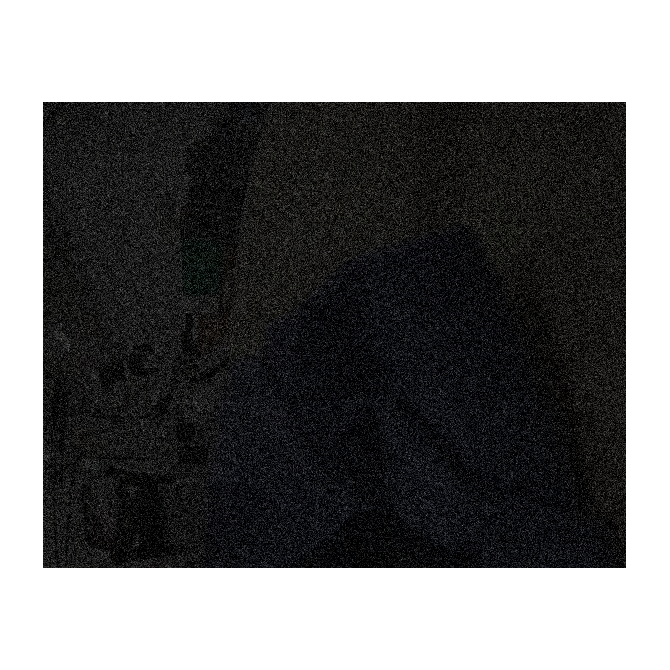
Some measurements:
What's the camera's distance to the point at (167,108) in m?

5.02

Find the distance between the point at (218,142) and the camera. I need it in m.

3.35

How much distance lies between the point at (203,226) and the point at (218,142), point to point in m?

2.12

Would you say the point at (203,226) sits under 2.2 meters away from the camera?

no

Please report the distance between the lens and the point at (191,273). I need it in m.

9.16

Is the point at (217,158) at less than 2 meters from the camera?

no

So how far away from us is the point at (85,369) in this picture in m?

9.15

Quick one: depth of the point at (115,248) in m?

8.03

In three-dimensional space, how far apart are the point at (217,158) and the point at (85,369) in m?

9.19

